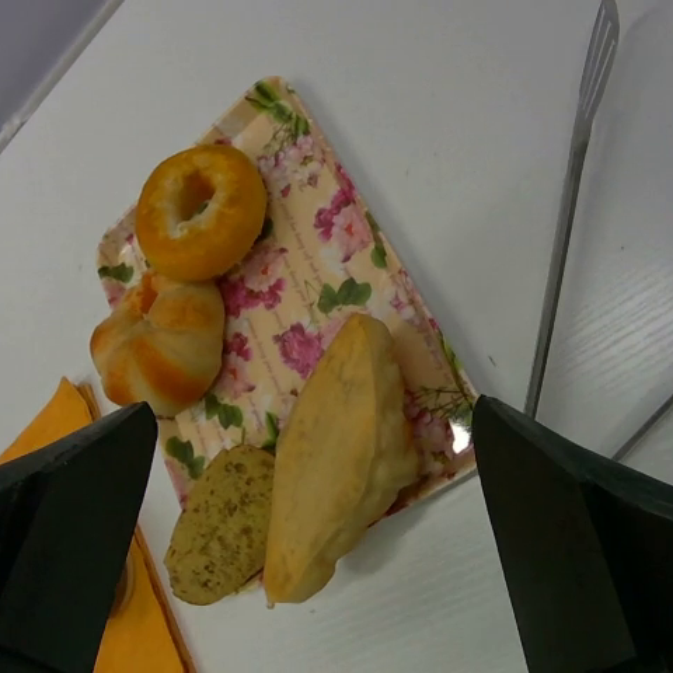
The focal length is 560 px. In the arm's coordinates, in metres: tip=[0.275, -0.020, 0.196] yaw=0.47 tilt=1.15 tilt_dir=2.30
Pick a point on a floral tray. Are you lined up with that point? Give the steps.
Floral tray: pixel (321, 265)
Where the gripper would land if it went straight down: (488, 432)
Error right in the image ≈ -0.096 m
Error up in the image ≈ 0.107 m
Image right, in the arm's axes = (cos(yaw), sin(yaw)) = (cos(0.47), sin(0.47)) = (0.892, 0.453)
Image up, in the arm's axes = (-sin(yaw), cos(yaw)) = (-0.453, 0.892)
Move = error right × image right + error up × image up = -0.096 × (0.892, 0.453) + 0.107 × (-0.453, 0.892) = (-0.134, 0.052) m
Goal = tip + move = (0.275, -0.020) + (-0.134, 0.052) = (0.141, 0.032) m
Length of the move = √((-0.134)² + 0.052²) = 0.144 m
Lined up (within 0.02 m)? 0.144 ≥ 0.02, so no
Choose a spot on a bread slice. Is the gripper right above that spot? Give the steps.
Bread slice: pixel (347, 459)
Where the gripper would land if it went straight down: (488, 432)
Error right in the image ≈ -0.054 m
Error up in the image ≈ -0.013 m
Image right, in the arm's axes = (cos(yaw), sin(yaw)) = (cos(0.47), sin(0.47)) = (0.892, 0.453)
Image up, in the arm's axes = (-sin(yaw), cos(yaw)) = (-0.453, 0.892)
Move = error right × image right + error up × image up = -0.054 × (0.892, 0.453) + (-0.013) × (-0.453, 0.892) = (-0.042, -0.036) m
Goal = tip + move = (0.275, -0.020) + (-0.042, -0.036) = (0.233, -0.056) m
Length of the move = √((-0.042)² + (-0.036)²) = 0.055 m
Lined up (within 0.02 m)? 0.055 ≥ 0.02, so no
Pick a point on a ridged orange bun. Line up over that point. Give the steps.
Ridged orange bun: pixel (204, 199)
Where the gripper would land if it went straight down: (488, 432)
Error right in the image ≈ -0.164 m
Error up in the image ≈ 0.155 m
Image right, in the arm's axes = (cos(yaw), sin(yaw)) = (cos(0.47), sin(0.47)) = (0.892, 0.453)
Image up, in the arm's axes = (-sin(yaw), cos(yaw)) = (-0.453, 0.892)
Move = error right × image right + error up × image up = -0.164 × (0.892, 0.453) + 0.155 × (-0.453, 0.892) = (-0.217, 0.064) m
Goal = tip + move = (0.275, -0.020) + (-0.217, 0.064) = (0.058, 0.044) m
Length of the move = √((-0.217)² + 0.064²) = 0.226 m
Lined up before moving (within 0.02 m)? 0.226 ≥ 0.02, so no
